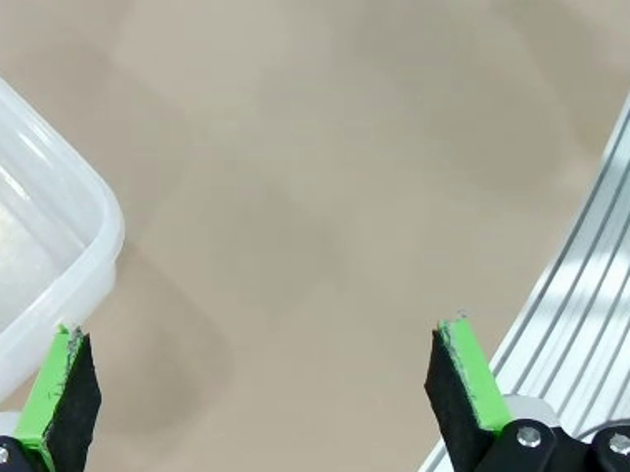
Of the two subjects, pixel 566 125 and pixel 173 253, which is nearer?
pixel 173 253

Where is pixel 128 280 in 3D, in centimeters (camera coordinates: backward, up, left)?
(-44.9, -3.5, 14.3)

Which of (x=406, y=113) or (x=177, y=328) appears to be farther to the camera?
(x=406, y=113)

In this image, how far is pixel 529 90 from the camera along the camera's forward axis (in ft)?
1.915

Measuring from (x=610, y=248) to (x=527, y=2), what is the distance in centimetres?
31.6

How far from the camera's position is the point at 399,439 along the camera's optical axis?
43.0cm

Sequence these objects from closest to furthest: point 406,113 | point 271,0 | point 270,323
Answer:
point 270,323 < point 406,113 < point 271,0

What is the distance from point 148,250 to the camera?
46.0 cm

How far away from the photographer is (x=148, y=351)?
42.9cm

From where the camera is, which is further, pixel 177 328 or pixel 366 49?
pixel 366 49

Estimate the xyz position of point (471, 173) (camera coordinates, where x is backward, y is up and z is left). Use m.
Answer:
(-0.532, 0.055, -0.142)

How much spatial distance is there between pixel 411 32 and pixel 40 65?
374mm

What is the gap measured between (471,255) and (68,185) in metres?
0.323

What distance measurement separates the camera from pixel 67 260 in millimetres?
438

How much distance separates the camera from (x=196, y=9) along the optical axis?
0.567 meters

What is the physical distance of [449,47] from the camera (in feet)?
1.942

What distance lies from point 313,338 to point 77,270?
0.621 feet

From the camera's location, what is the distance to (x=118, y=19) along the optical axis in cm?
55.0

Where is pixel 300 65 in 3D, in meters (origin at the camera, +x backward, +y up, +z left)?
(-0.554, 0.161, 0.013)

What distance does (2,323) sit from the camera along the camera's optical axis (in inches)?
16.12

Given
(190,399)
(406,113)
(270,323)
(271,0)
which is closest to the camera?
(190,399)

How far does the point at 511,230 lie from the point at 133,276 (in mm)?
321

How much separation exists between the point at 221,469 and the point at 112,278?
16.3 centimetres
